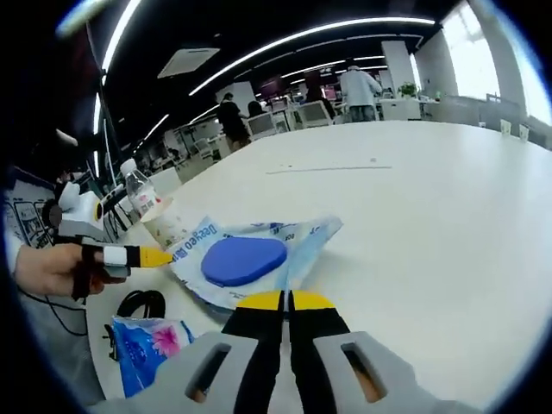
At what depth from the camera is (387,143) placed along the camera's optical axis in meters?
0.415

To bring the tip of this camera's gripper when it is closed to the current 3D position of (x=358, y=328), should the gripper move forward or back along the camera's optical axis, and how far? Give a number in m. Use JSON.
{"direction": "back", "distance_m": 0.021}

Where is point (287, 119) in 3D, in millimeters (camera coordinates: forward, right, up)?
(3394, 64, 1852)

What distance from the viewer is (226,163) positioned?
72.6cm

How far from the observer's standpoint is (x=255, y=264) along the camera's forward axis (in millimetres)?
153

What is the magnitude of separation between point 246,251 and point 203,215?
0.224 meters

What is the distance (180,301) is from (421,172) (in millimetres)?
418

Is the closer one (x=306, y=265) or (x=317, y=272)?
(x=306, y=265)

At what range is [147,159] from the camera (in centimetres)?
403.5

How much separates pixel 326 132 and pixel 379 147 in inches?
14.20

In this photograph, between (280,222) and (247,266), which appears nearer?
(247,266)

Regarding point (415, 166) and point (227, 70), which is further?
point (227, 70)

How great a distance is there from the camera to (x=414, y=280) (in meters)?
0.119

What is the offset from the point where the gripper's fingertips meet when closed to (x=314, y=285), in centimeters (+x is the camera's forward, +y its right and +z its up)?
(2.5, 1.6, -1.3)

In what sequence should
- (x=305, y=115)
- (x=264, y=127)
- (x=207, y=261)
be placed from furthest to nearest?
1. (x=264, y=127)
2. (x=305, y=115)
3. (x=207, y=261)

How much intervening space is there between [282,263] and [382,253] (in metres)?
0.098

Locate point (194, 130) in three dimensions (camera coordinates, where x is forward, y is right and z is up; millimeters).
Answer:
(4658, -2734, 2412)

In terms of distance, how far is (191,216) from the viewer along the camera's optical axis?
1.215 feet

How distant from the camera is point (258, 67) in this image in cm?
418.0

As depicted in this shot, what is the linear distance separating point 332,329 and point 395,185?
25.4 centimetres

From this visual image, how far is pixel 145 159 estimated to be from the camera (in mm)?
3970

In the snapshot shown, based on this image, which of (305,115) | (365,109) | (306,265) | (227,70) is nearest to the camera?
(306,265)

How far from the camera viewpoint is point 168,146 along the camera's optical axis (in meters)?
4.364

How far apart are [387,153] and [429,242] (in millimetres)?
284

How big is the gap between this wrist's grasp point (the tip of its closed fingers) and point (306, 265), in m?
0.016

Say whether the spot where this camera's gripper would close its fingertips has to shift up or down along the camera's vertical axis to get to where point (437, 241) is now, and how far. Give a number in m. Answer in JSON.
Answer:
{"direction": "up", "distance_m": 0.022}

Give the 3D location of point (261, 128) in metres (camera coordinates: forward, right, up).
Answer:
(2.672, -0.361, 1.288)
